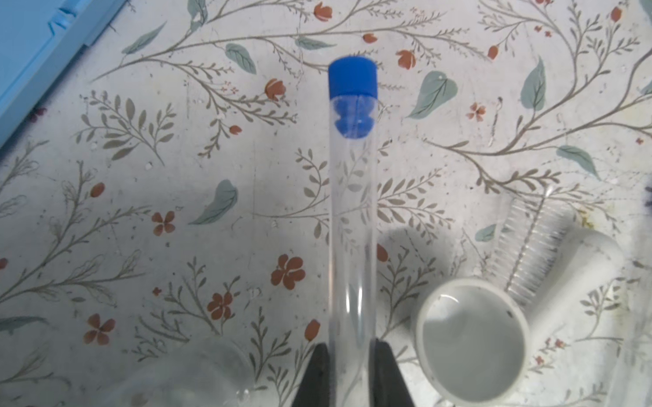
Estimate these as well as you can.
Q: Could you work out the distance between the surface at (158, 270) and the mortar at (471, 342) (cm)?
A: 15.5 cm
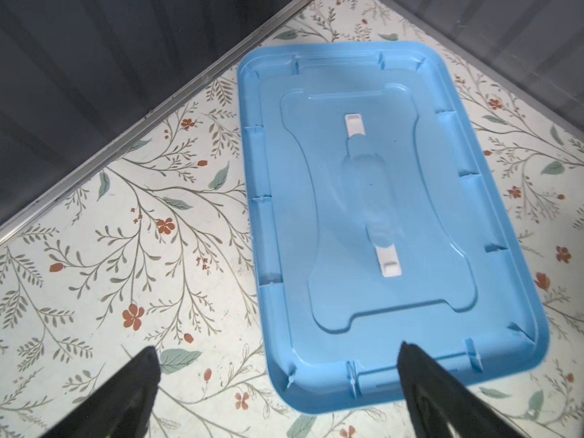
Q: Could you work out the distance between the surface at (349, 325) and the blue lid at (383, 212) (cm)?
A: 10.6 cm
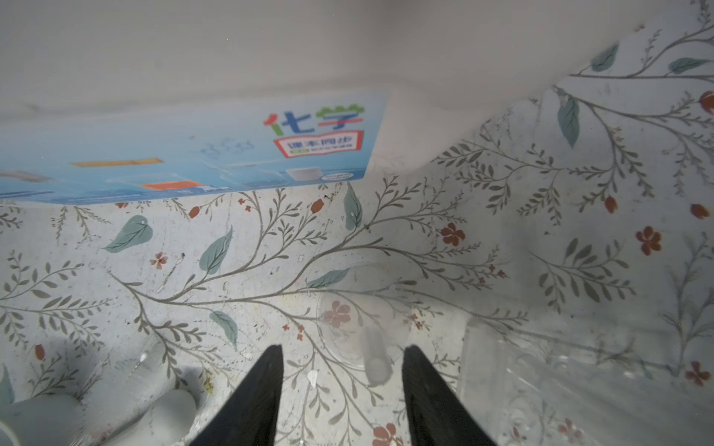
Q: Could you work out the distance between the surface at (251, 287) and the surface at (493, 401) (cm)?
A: 16.6 cm
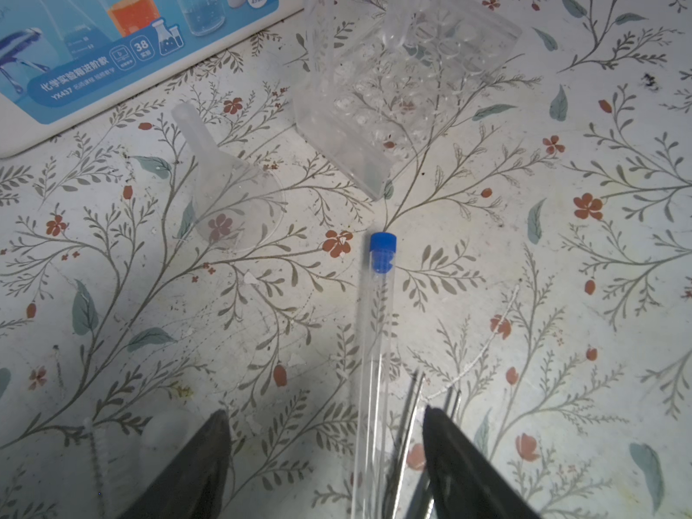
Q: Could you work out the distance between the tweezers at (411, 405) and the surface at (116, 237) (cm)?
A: 20.0 cm
